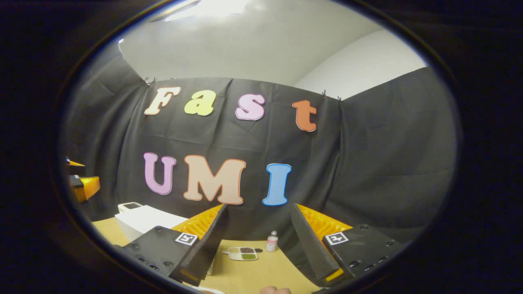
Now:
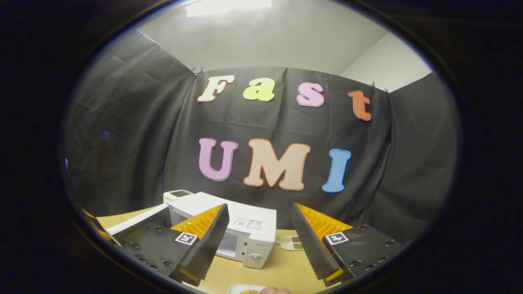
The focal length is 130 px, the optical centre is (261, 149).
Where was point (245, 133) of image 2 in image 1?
[183, 149]
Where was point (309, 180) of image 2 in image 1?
[248, 194]
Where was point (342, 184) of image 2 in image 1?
[284, 197]
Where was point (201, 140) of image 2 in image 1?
[145, 155]
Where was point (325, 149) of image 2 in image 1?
[262, 163]
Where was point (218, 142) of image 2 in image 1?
[159, 157]
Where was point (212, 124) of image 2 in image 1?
[155, 139]
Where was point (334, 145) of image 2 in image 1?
[273, 159]
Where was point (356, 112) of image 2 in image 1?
[299, 123]
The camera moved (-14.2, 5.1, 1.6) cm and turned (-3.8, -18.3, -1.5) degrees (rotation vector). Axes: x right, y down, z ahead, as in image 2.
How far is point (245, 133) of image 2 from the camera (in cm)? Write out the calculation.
Same point in image 1: (183, 149)
Lens distortion: too large to triangulate
Depth: about 81.9 cm
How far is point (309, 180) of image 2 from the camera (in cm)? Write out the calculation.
Same point in image 1: (248, 194)
Lens distortion: too large to triangulate
Depth: about 73.2 cm
